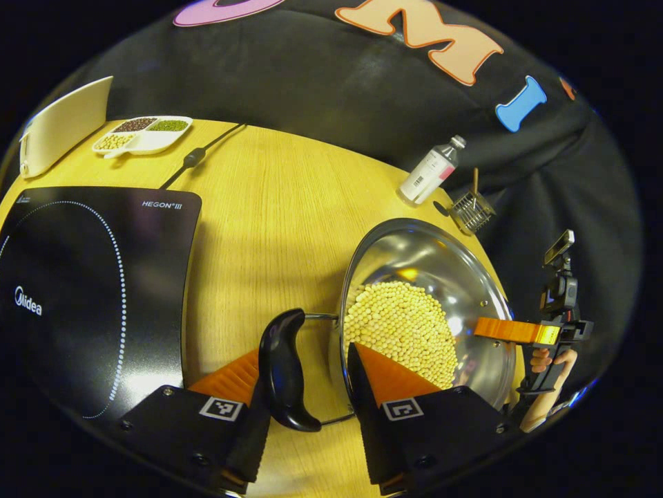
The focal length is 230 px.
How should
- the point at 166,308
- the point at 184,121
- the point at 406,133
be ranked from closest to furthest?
the point at 166,308 → the point at 184,121 → the point at 406,133

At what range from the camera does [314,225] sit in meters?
0.254

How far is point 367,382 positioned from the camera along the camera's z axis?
8.8 centimetres

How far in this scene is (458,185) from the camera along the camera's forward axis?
586 mm

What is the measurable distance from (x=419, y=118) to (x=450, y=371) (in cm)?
52.6

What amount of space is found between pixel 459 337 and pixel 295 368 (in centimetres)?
23.1

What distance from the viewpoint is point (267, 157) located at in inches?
11.97

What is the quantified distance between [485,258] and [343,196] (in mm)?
429

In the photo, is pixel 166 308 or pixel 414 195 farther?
pixel 414 195

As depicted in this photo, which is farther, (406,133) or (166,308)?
(406,133)

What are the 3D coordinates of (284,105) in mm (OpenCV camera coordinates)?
(-84, -315, 335)

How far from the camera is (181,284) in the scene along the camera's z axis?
0.108 metres

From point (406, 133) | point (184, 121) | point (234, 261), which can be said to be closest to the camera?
point (234, 261)

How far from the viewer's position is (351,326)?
179 millimetres

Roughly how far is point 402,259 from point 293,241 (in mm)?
119

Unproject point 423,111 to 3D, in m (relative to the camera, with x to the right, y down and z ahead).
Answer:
(0.210, -0.339, 0.364)

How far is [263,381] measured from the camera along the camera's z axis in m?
0.089

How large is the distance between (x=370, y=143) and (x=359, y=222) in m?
0.276

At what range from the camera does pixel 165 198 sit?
13.2 centimetres

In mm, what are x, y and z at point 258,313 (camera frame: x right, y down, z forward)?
(-58, 59, 164)

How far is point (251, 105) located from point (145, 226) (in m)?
0.363

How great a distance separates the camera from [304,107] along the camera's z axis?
1.137ft

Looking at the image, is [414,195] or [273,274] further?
[414,195]
